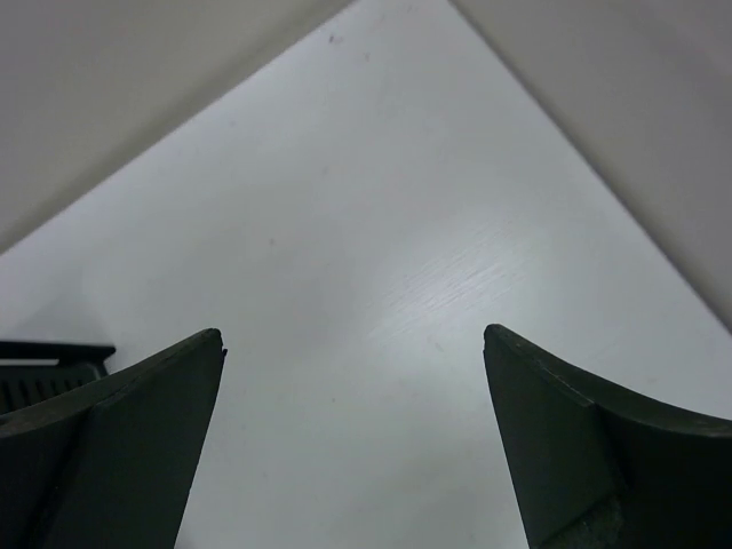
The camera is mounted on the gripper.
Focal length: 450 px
Estimate how far the caddy @ (50, 360) sits to the left or right of the gripper tips. Use centimetres.
left 26.4 centimetres
How far forward is the caddy @ (50, 360), measured from the fingertips along where the gripper points? Use centimetres.
about 11.0 centimetres
